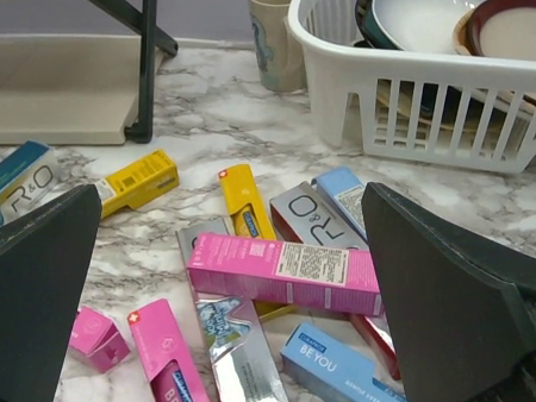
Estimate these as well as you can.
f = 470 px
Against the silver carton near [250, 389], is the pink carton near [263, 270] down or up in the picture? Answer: up
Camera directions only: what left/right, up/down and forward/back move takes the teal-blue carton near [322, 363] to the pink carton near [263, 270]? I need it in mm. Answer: left by 43 millimeters / up by 62 millimeters / forward by 25 millimeters
